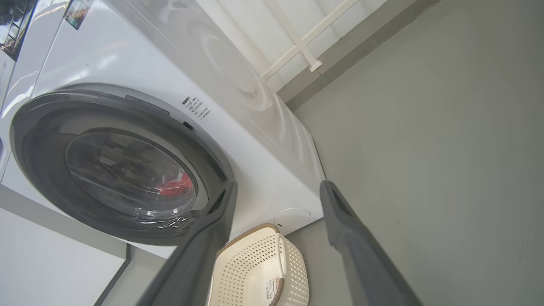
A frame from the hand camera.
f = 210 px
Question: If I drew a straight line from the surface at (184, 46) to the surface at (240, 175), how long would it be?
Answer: The surface at (240, 175) lies at a distance from the surface at (184, 46) of about 28.4 cm.

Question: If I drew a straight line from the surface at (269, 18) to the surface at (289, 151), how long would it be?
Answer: The surface at (289, 151) lies at a distance from the surface at (269, 18) of about 77.6 cm.

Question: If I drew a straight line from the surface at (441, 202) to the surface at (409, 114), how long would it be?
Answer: The surface at (409, 114) lies at a distance from the surface at (441, 202) of about 29.0 cm.

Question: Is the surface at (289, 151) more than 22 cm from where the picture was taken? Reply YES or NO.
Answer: YES

